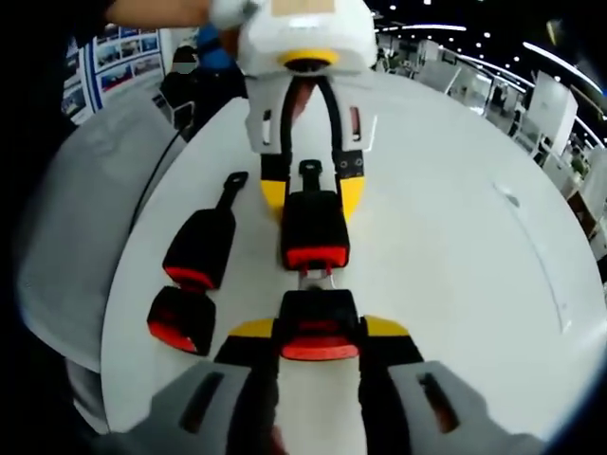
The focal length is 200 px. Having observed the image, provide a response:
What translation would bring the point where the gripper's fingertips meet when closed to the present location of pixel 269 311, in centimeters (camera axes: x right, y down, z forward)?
(-3.4, -0.2, 1.3)

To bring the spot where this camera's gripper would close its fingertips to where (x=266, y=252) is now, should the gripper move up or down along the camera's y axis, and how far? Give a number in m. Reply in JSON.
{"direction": "up", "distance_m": 0.043}

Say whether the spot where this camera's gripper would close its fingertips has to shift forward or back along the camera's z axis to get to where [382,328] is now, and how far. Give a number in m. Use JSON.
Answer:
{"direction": "back", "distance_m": 0.036}

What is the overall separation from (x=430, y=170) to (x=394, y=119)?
7.92 inches

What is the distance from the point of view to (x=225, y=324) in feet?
0.43

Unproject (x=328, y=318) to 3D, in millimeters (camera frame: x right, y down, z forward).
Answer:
(11, 53, 113)

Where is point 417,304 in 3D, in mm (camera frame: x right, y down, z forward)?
(85, 59, 136)

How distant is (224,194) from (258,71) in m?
0.15

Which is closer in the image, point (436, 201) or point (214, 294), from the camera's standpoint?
point (214, 294)

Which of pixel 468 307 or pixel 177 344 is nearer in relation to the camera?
pixel 177 344

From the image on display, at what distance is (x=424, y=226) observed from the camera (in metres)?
0.18

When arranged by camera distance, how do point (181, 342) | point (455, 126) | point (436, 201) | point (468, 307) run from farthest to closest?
point (455, 126), point (436, 201), point (468, 307), point (181, 342)

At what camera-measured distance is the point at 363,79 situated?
0.341ft

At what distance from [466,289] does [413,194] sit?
0.410 feet

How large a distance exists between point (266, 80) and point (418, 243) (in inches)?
7.34

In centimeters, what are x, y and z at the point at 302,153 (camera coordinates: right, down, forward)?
(-1.2, -11.0, 27.0)

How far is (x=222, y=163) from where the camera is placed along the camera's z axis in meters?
0.27

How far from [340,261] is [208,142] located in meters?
0.34

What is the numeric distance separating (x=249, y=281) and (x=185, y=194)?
0.16 metres

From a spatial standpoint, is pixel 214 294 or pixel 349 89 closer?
pixel 349 89

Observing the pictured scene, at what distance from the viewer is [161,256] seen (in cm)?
16.8

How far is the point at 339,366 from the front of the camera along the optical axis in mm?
112

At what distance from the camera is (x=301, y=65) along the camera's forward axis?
91 mm

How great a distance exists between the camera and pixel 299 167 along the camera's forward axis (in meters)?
0.23

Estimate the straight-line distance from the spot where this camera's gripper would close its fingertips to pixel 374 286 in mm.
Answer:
54

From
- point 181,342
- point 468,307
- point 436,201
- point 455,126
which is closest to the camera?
point 181,342

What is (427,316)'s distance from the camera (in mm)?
129
